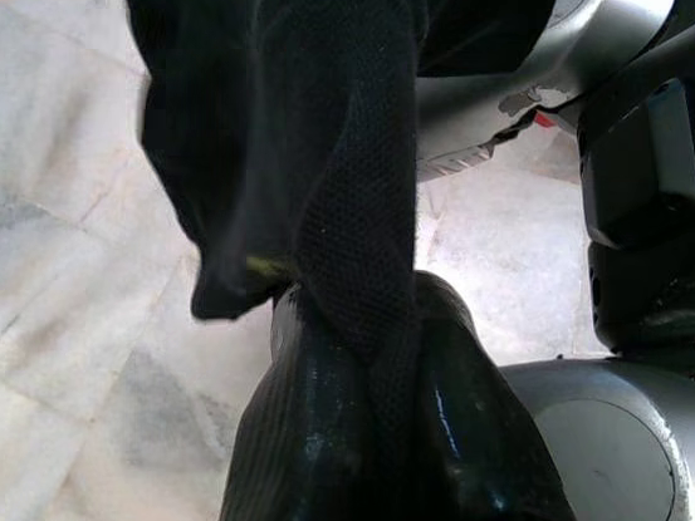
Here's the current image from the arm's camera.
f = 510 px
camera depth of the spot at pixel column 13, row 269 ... 32.6 inches
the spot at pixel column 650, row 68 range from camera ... 8.5 inches
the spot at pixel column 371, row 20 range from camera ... 2.7 inches
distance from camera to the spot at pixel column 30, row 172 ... 34.8 inches
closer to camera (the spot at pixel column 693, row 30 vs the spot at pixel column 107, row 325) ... The spot at pixel column 693, row 30
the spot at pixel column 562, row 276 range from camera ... 35.7 inches
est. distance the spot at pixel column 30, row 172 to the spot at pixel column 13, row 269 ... 7.1 inches
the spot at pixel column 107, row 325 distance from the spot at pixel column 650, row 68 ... 31.9 inches
